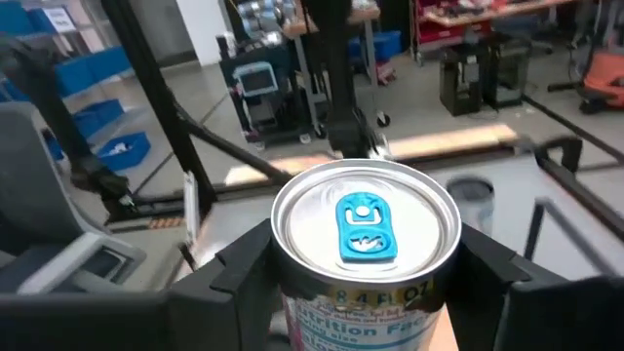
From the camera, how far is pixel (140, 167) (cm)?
approximately 327 cm

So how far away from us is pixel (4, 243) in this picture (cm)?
approximately 126 cm

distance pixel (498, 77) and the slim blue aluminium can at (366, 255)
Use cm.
approximately 318 cm

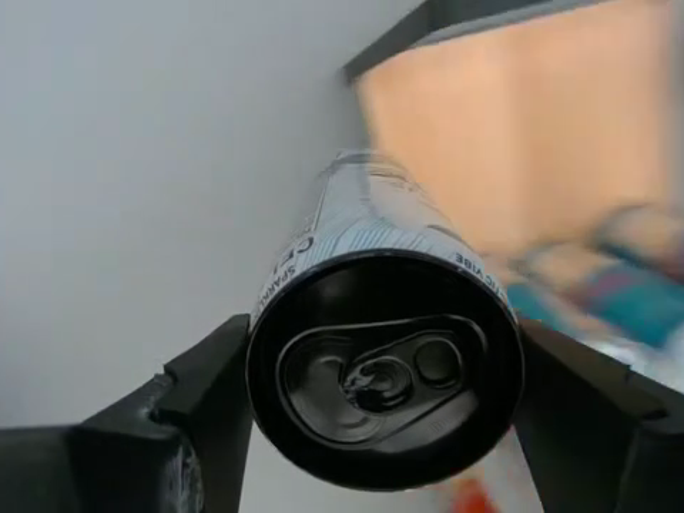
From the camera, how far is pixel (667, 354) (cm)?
approximately 20 cm

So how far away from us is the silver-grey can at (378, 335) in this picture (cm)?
approximately 9 cm

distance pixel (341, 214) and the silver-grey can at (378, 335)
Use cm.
approximately 3 cm

